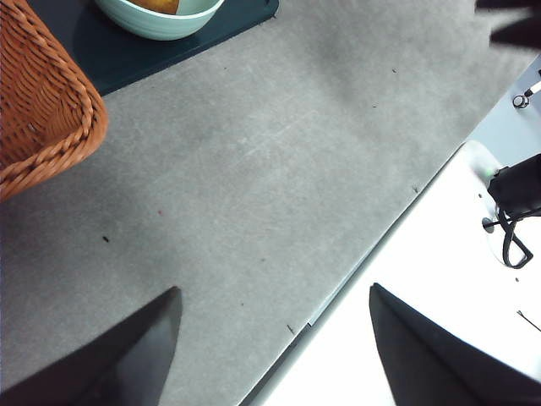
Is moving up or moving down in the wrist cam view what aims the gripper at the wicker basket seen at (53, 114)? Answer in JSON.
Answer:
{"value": "up"}
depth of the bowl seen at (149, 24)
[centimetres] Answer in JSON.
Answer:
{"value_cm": 31.4}
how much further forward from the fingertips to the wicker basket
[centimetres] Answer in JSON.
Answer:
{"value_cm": 15.5}
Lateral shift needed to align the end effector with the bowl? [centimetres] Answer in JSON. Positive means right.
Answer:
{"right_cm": -10.5}
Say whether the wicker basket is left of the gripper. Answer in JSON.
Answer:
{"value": true}
